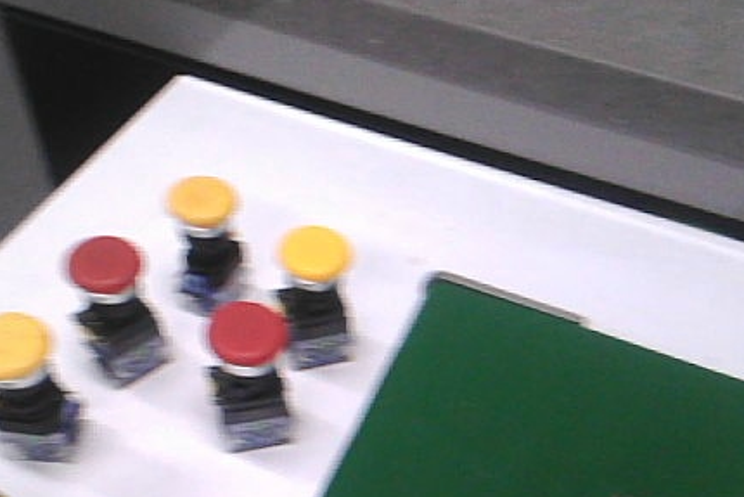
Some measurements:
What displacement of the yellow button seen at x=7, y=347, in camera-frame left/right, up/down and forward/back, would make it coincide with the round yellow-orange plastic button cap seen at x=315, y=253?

0.133 m right, then 0.048 m up, then 0.048 m forward

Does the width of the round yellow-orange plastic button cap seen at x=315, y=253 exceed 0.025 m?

yes

